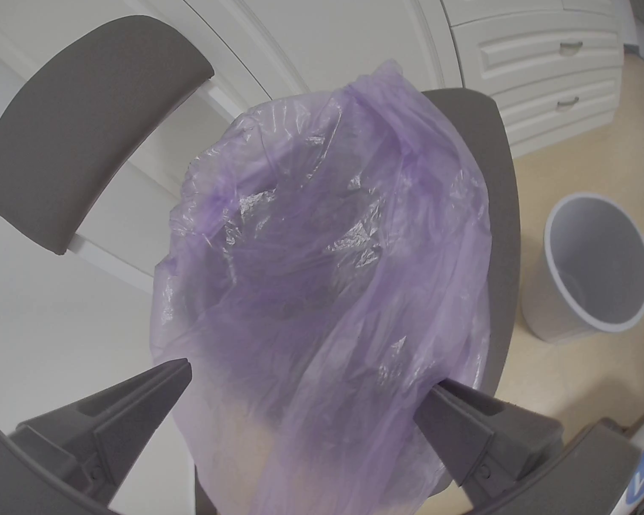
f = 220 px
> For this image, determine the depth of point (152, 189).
Estimated at 501 millimetres.
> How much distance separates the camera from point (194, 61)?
242 millimetres or so.
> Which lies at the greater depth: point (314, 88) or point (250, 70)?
Point (314, 88) is further.
